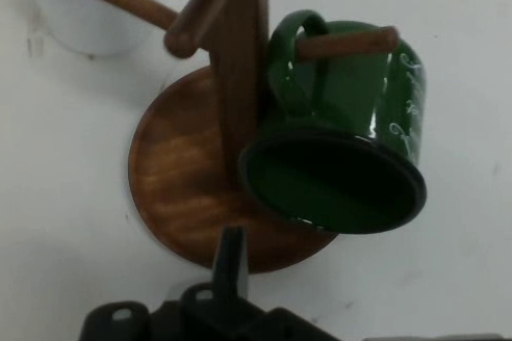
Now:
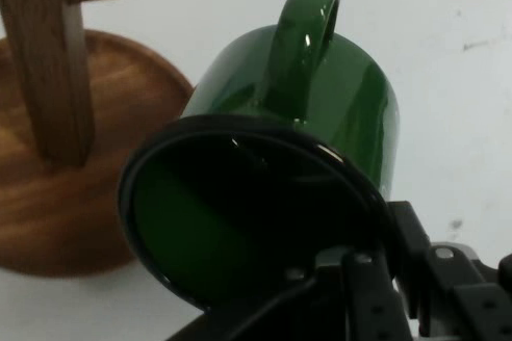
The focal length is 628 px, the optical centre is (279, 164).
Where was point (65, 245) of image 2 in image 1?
[248, 241]
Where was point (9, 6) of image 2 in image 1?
[219, 69]
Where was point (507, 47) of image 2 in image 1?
out of view
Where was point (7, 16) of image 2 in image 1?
[216, 75]
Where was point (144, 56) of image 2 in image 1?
hidden
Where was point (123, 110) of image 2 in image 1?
hidden
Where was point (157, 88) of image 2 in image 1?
hidden
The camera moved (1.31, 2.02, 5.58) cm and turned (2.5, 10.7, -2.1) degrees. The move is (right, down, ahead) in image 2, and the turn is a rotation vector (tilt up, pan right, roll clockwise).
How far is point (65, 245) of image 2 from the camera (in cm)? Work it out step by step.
In image 1: (248, 241)
Lens distortion: small
Without the rotation = (248, 241) rotated by (-2.5, -10.7, 2.1) degrees = (124, 268)
Shift in x = 124 − 65 = 59 px
Pixels from centre = 124 − 279 = -155 px
Depth = (focal length × move right − pixels from centre × move ahead) ÷ shift = (628 × 1.31 − (-155) × 5.58) ÷ 59 = (822.68 − (-864.9)) ÷ 59 = 1687.58 ÷ 59 = 28.6 cm
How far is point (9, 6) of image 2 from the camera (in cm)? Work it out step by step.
In image 1: (219, 69)
Lens distortion: small
Without the rotation = (219, 69) rotated by (-2.5, -10.7, 2.1) degrees = (101, 90)
Shift in x = 101 − 9 = 92 px
Pixels from centre = 101 − 279 = -178 px
Depth = (focal length × move right − pixels from centre × move ahead) ÷ shift = (628 × 1.31 − (-178) × 5.58) ÷ 92 = (822.68 − (-993.24)) ÷ 92 = 1815.92 ÷ 92 = 19.7 cm
